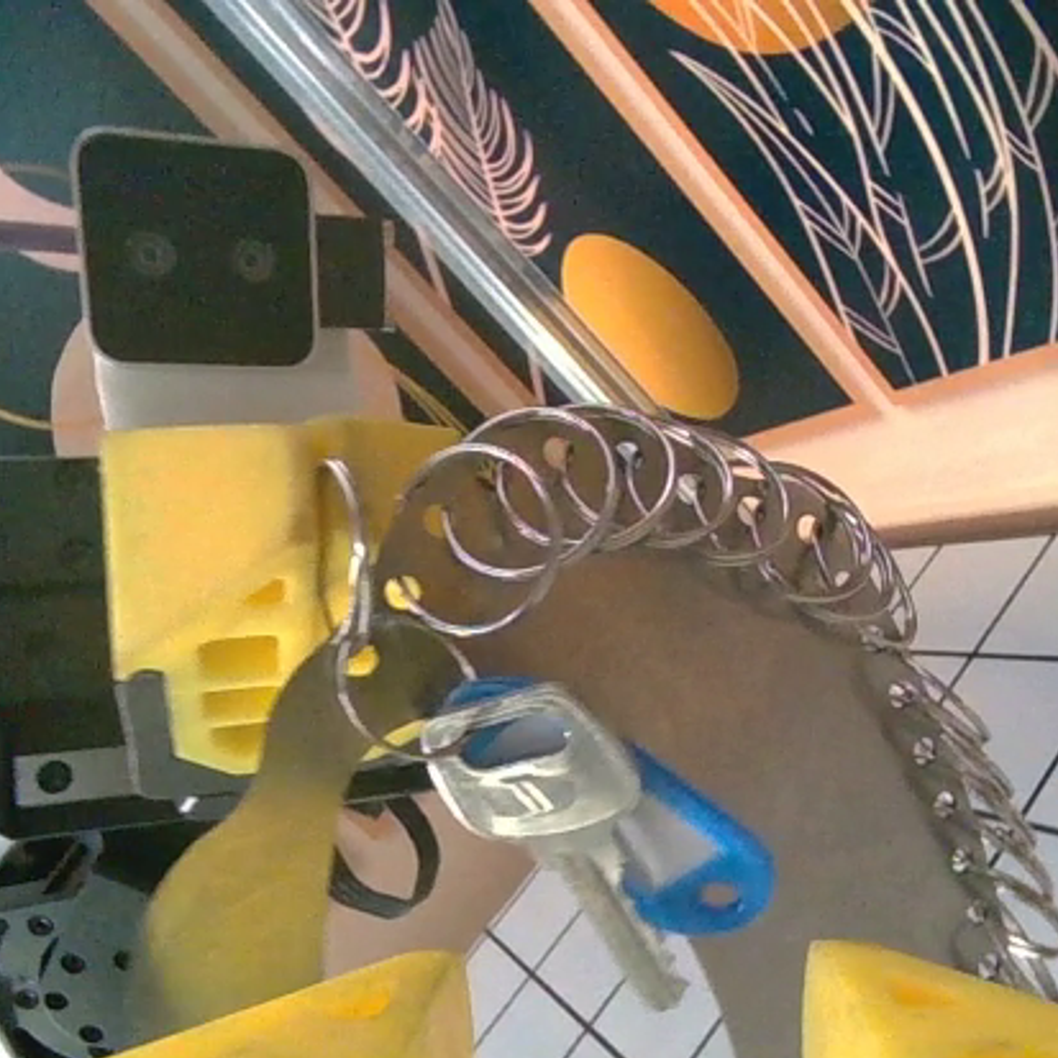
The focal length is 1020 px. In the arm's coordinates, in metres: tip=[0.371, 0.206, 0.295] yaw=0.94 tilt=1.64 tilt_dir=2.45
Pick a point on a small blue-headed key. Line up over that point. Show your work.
Small blue-headed key: at (662, 841)
Where the gripper would land: below the picture
Gap right in the picture ≈ -0.002 m
Gap up in the picture ≈ 0.037 m
Picture right, in the arm's axes = (cos(yaw), sin(yaw)) = (cos(0.94), sin(0.94)) = (0.590, 0.808)
Picture up, in the arm's axes = (-sin(yaw), cos(yaw)) = (-0.808, 0.590)
Move = gap right × picture right + gap up × picture up = -0.002 × (0.590, 0.808) + 0.037 × (-0.808, 0.590) = (-0.031, 0.020) m
Target = tip + move = (0.371, 0.206) + (-0.031, 0.020) = (0.340, 0.226) m
Distance to move = √((-0.031)² + 0.020²) = 0.037 m
Lined up before moving (within 0.02 m)? 0.037 ≥ 0.02, so no
